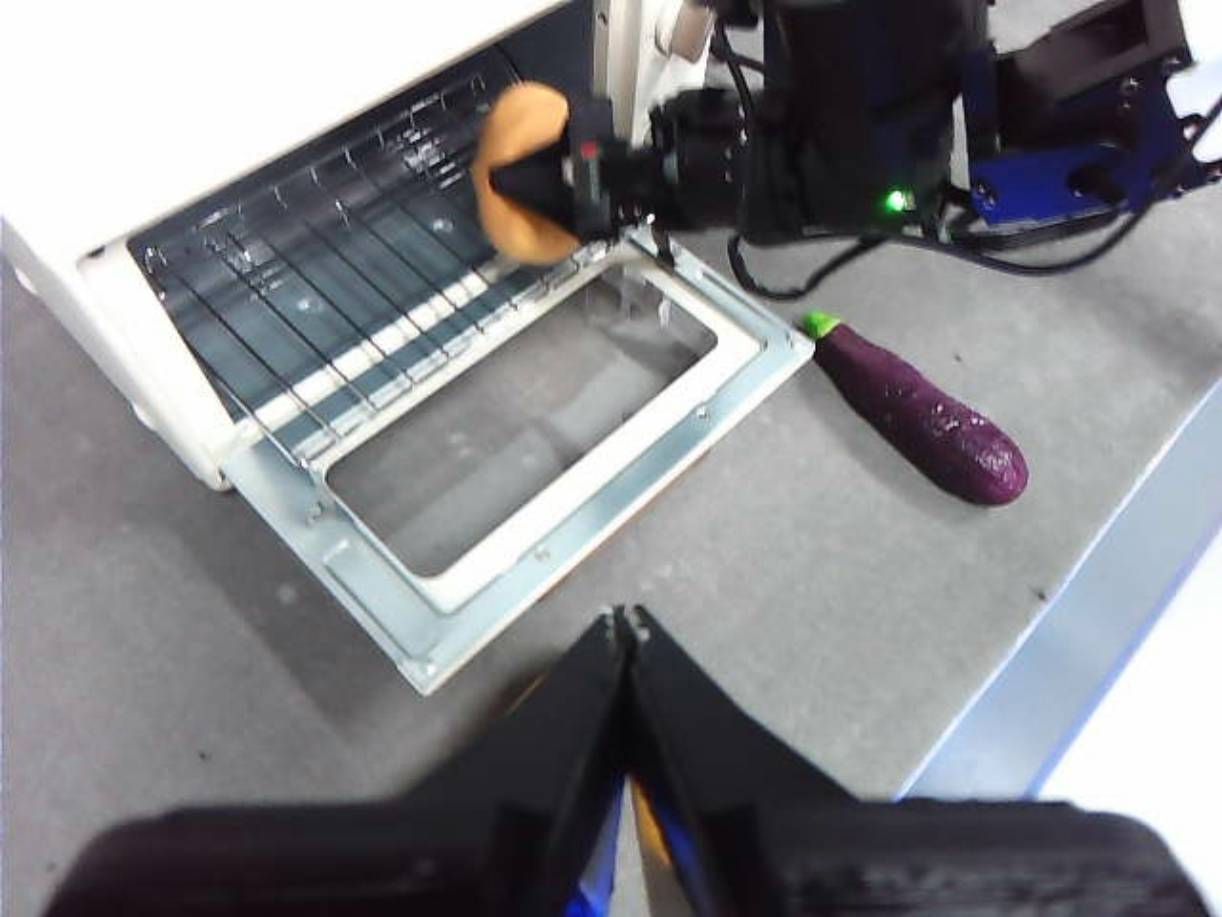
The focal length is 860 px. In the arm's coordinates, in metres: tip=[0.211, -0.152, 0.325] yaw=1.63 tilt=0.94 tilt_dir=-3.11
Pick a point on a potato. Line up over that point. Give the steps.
Potato: pixel (510, 130)
Going straight down, the gripper lands: below the image
Error right in the image: about -0.051 m
Error up in the image: about 0.328 m
Image right, in the arm's axes = (cos(yaw), sin(yaw)) = (cos(1.63), sin(1.63)) = (-0.059, 0.998)
Image up, in the arm's axes = (-sin(yaw), cos(yaw)) = (-0.998, -0.059)
Move = error right * image right + error up * image up = -0.051 * (-0.059, 0.998) + 0.328 * (-0.998, -0.059) = (-0.324, -0.070) m
New position = tip + move = (0.211, -0.152) + (-0.324, -0.070) = (-0.113, -0.222) m
Length of the move = sqrt((-0.324)^2 + (-0.070)^2) = 0.331 m
Already lined up (within 0.02 m)? 0.331 >= 0.02, so no
